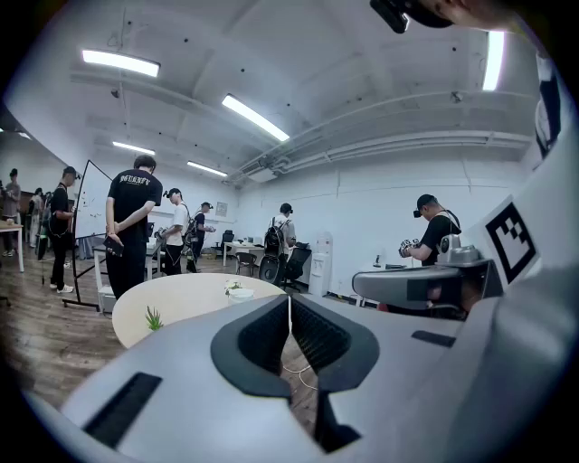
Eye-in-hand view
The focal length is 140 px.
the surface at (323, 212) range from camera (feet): 9.5
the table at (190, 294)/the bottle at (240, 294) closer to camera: bottle
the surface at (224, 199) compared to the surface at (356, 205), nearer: surface at (356, 205)
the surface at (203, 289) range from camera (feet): 2.4
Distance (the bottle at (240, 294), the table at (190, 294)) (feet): 1.7
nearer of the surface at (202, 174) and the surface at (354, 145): surface at (354, 145)
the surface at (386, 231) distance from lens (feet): 6.7
